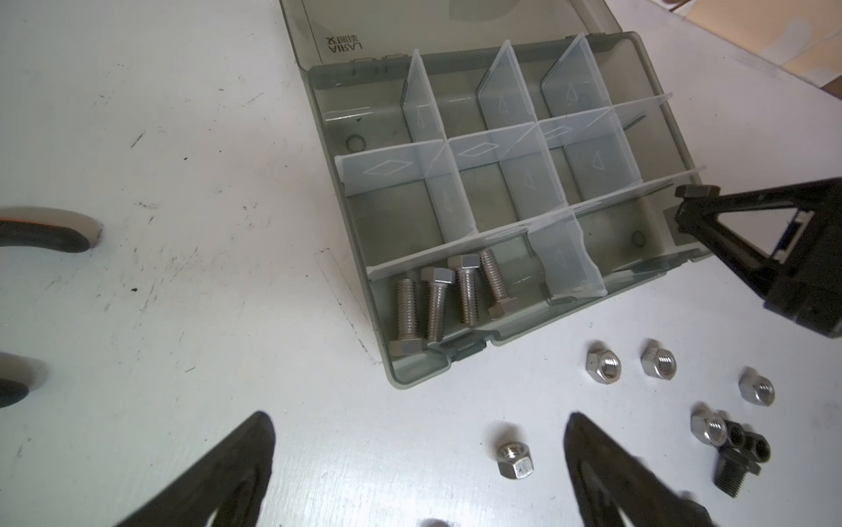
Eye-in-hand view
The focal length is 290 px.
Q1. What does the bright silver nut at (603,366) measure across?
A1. 2.9 cm

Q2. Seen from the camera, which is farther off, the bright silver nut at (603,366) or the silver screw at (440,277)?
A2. The bright silver nut

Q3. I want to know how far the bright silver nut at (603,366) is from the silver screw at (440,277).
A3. 16.4 cm

